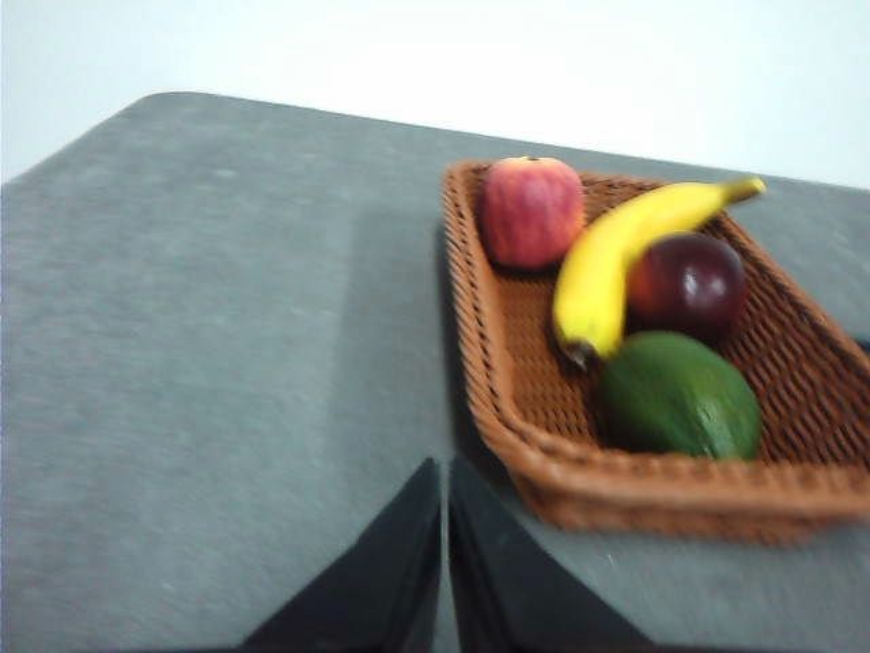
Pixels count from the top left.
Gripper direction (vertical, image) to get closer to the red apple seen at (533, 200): up.
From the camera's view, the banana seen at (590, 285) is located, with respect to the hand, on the right.
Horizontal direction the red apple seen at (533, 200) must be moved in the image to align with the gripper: left.
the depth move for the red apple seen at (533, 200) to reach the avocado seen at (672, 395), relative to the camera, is closer
